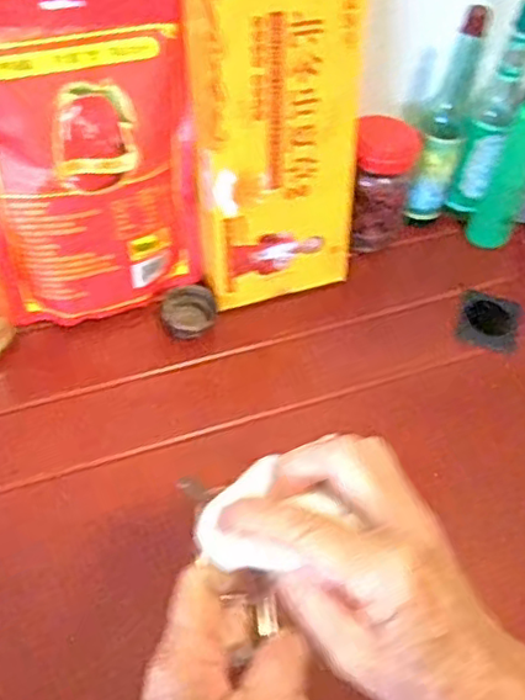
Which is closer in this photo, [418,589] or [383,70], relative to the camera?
[418,589]

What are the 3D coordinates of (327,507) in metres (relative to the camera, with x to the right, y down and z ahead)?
(0.027, 0.066, 0.321)

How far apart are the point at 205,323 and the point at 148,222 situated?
0.11 metres

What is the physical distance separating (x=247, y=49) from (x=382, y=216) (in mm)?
244

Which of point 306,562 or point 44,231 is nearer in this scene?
point 306,562

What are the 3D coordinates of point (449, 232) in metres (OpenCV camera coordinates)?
(0.201, -0.127, 0.792)

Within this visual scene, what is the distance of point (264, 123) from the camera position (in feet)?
1.94

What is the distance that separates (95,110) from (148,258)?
143 millimetres

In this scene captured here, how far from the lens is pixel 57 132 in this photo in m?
0.57

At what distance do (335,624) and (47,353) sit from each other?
1.601 feet

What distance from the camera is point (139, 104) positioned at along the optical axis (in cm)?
59.2

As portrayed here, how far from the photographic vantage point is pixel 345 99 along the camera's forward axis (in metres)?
0.60

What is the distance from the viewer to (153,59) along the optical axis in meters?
0.58

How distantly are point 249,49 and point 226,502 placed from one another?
14.33 inches

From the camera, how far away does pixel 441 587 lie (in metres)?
0.30

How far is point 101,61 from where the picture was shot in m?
0.56

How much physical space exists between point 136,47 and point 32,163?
122 millimetres

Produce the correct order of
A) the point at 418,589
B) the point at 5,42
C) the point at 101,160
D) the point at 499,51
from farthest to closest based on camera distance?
1. the point at 499,51
2. the point at 101,160
3. the point at 5,42
4. the point at 418,589

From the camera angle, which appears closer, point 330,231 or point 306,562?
point 306,562

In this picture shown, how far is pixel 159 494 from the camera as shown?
708 mm

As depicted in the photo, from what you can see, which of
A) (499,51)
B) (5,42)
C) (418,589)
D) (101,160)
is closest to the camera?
(418,589)

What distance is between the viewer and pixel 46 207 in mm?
601

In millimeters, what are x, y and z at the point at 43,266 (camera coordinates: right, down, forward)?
(-189, -72, 641)
